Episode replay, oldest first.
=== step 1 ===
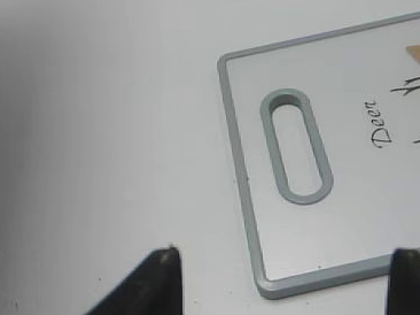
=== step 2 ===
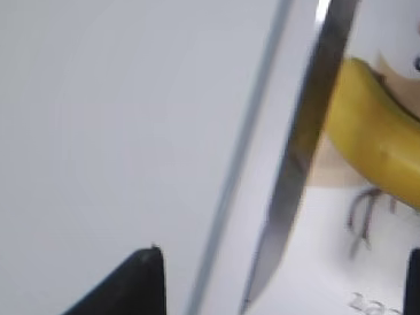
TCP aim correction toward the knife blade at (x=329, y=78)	Right 1.0 inches / up 0.2 inches
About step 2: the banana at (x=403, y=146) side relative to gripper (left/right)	Right
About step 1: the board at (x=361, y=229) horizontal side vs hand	Right
